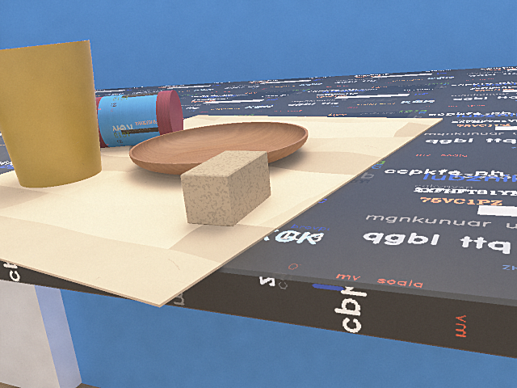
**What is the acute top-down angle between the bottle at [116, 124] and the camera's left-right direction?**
5°.

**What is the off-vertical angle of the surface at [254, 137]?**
69°.

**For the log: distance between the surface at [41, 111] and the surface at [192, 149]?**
15.4 cm.

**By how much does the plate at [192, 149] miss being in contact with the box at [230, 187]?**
2.9 cm.

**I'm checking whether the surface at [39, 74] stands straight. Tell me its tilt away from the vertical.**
5°.

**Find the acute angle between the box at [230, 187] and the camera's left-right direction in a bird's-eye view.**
66°.

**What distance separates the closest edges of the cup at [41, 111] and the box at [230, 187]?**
15.8 cm.

